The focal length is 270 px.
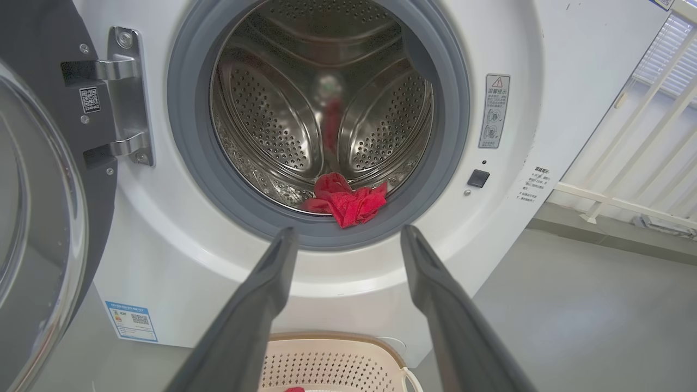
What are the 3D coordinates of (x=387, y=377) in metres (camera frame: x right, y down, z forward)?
(0.067, 0.317, 0.440)

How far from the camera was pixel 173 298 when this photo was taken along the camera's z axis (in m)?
0.396

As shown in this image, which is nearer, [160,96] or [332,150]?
[160,96]

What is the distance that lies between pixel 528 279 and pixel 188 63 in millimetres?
1117

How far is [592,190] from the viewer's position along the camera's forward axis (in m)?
1.258

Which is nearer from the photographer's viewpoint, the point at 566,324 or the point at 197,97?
the point at 197,97

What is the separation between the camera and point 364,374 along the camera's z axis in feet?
1.566

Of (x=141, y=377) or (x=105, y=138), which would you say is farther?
(x=141, y=377)

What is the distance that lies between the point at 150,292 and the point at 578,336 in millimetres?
1062

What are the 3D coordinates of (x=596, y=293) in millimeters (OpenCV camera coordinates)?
(898, 378, 919)

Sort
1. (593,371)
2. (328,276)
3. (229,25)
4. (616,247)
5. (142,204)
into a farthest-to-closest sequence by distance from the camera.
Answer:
(616,247) → (593,371) → (328,276) → (142,204) → (229,25)

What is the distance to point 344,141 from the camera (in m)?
0.658

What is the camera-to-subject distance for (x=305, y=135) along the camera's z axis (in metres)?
0.648

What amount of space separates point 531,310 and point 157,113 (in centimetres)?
102.7

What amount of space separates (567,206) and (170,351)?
1.703m

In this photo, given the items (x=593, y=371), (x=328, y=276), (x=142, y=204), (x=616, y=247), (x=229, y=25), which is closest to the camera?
(x=229, y=25)

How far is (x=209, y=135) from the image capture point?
322mm

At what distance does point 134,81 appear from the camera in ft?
0.821

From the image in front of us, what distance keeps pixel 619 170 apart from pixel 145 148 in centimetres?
175.4

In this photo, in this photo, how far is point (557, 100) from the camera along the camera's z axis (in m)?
0.264

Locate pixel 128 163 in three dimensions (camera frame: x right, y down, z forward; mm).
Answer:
(-252, -29, 298)

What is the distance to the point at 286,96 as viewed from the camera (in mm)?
594

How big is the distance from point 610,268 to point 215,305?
1.473m
